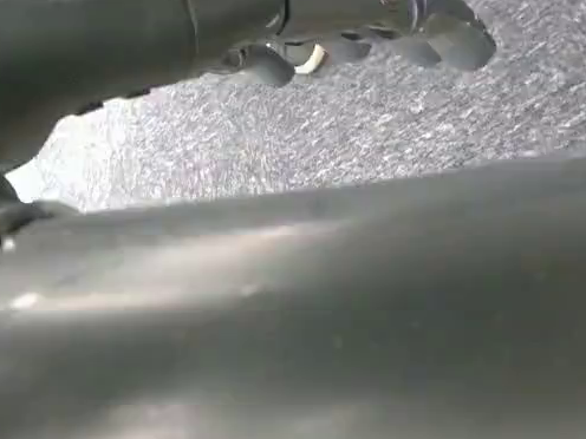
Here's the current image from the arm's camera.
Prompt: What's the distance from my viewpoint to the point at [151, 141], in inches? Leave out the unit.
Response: 17.4

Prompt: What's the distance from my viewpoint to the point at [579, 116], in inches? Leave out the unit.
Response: 11.2

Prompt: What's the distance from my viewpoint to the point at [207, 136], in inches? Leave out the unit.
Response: 16.2

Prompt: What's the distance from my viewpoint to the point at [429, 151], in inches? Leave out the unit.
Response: 12.8

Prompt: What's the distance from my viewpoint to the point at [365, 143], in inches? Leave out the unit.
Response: 13.5

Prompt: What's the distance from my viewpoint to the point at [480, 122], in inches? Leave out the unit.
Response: 12.2

